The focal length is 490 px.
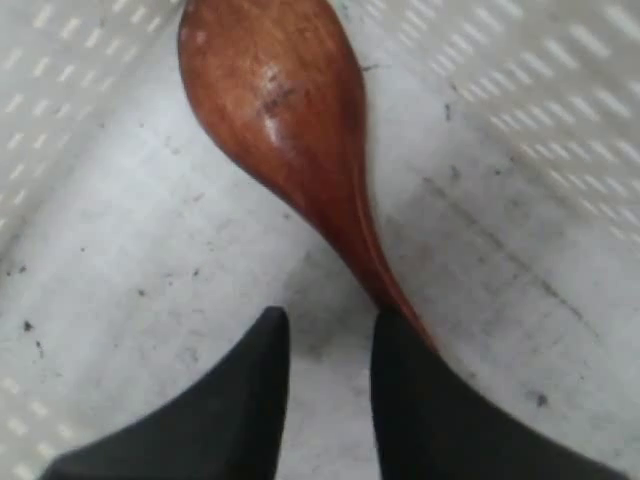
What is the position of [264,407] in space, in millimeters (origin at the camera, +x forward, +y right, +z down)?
(81, -9, 31)

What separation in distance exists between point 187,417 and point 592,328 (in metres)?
0.098

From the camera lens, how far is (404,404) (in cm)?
8.4

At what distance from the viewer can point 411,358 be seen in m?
0.091

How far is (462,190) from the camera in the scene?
115 mm

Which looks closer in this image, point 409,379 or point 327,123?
point 409,379

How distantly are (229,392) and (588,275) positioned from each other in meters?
0.089

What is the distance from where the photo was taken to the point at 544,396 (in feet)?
0.405

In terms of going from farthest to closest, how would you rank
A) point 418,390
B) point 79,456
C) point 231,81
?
point 231,81 → point 418,390 → point 79,456

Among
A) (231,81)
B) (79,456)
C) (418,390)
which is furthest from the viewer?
(231,81)

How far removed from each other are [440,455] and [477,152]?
0.237ft

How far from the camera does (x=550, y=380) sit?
0.123 meters

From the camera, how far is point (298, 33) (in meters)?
0.106

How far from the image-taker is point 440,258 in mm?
119

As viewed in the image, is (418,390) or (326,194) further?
(326,194)

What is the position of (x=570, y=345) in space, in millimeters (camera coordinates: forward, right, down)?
(121, 61, 31)

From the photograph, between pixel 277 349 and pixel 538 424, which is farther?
pixel 538 424

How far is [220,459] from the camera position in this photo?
5.6cm

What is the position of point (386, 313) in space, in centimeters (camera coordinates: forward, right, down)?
(11.2, 1.5, 2.1)

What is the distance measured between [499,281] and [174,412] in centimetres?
8.1

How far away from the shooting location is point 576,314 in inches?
4.69

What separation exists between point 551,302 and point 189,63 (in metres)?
0.100

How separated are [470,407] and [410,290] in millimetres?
48
